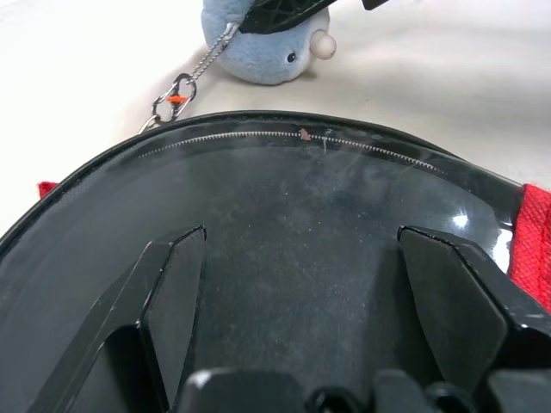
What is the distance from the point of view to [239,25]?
175 millimetres

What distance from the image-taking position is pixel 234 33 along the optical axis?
0.581 ft

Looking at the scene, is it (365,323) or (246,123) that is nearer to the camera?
(365,323)

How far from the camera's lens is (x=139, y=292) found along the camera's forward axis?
6.3cm

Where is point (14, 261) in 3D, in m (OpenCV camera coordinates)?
(-0.087, 0.018, 0.111)

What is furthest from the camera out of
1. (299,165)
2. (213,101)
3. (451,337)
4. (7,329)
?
(213,101)

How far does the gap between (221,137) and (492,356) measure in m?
0.121

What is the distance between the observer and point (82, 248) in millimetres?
116

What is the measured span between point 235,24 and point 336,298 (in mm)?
149

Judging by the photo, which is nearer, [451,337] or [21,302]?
[451,337]

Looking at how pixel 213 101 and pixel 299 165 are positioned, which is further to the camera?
pixel 213 101

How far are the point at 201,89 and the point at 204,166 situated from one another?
7.8 centimetres

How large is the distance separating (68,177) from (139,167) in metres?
0.027

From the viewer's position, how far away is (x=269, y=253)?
0.357 feet

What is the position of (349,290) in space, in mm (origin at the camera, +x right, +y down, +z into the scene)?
(22, 24, 100)

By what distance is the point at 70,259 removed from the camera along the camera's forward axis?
11.4 centimetres

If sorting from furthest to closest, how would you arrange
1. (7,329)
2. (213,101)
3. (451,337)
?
(213,101), (7,329), (451,337)

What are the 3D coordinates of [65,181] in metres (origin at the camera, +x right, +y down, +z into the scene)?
(-0.083, -0.011, 0.132)

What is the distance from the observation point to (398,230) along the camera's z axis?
0.110 meters

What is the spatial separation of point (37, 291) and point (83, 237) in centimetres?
2.2

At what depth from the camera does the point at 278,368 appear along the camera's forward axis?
87mm

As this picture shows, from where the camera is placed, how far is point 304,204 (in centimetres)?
12.2

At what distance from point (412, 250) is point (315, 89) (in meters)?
0.122
